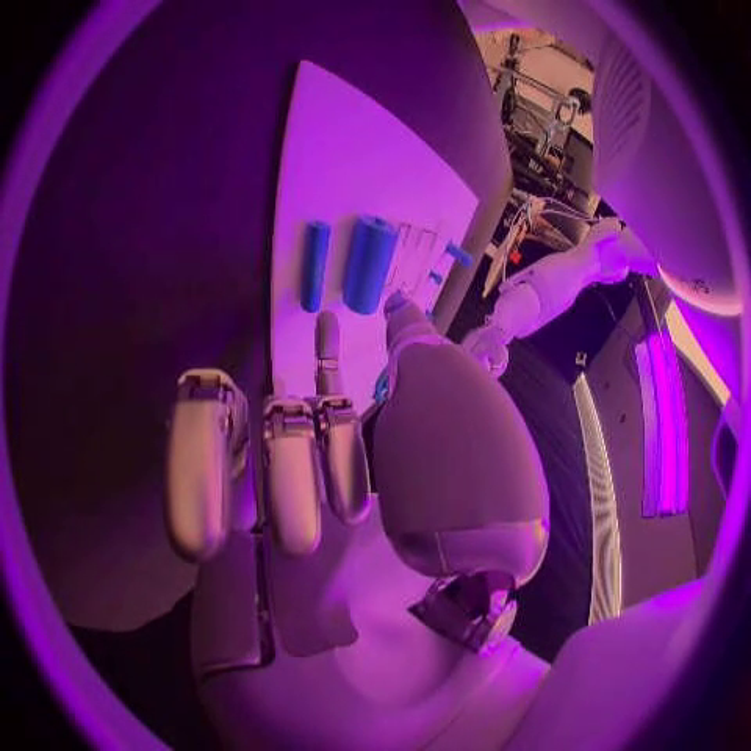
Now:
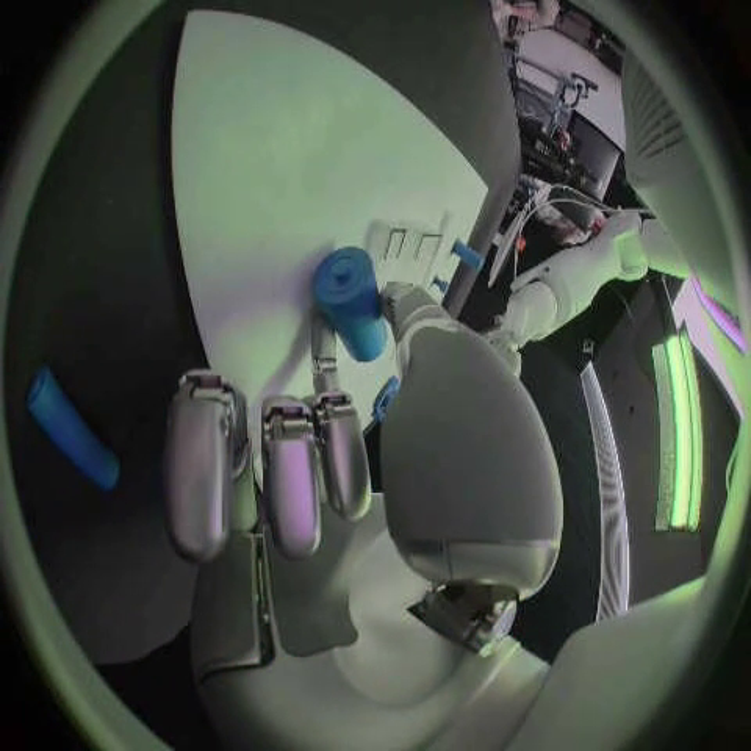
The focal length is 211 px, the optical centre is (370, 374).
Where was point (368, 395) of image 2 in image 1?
[371, 373]
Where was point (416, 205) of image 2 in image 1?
[418, 210]
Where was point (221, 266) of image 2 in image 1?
[296, 227]
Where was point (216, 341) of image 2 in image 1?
[281, 279]
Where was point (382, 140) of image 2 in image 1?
[397, 161]
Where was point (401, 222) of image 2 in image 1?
[402, 221]
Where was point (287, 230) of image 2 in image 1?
[336, 214]
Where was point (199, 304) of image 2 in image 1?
[278, 248]
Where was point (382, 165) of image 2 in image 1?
[396, 179]
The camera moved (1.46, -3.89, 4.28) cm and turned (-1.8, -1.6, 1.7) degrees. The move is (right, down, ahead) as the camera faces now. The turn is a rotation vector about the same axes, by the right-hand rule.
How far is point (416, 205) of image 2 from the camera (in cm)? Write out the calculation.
Match in image 1: (418, 210)
Lens distortion: too large to triangulate
Depth by eye ≈ 14.8 cm
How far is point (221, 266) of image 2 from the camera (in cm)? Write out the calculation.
Match in image 1: (296, 227)
Lens distortion: too large to triangulate
Depth by eye ≈ 6.6 cm
